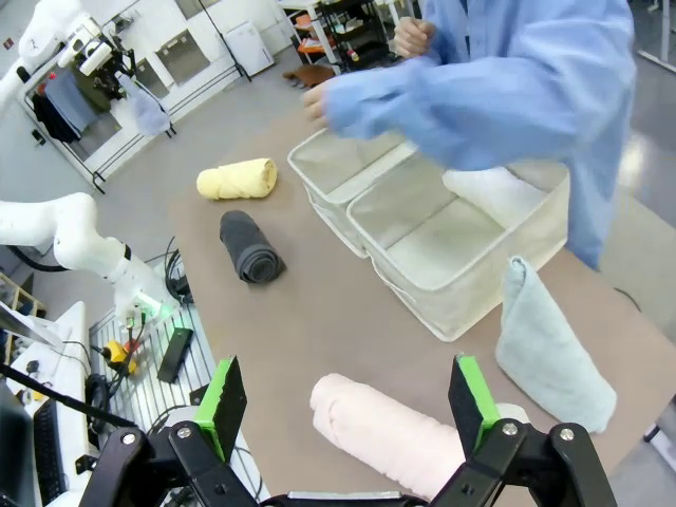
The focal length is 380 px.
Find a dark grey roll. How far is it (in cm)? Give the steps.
Location: (257, 263)
Edge pixels: (231, 259), (264, 236)
Apparent span = sqrt((264 - 231)^2 + (259 - 236)^2) = 40 px
True span: about 7.7 cm
Distance from the camera = focal length * true span / apparent span = 380 * 7.7 / 40 = 73.2 cm
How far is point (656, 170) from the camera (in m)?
1.463
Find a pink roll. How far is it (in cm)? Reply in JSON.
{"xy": [397, 440], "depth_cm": 41.7}
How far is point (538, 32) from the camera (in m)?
0.357
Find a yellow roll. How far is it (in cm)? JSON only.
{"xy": [251, 179], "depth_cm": 86.9}
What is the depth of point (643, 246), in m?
1.298
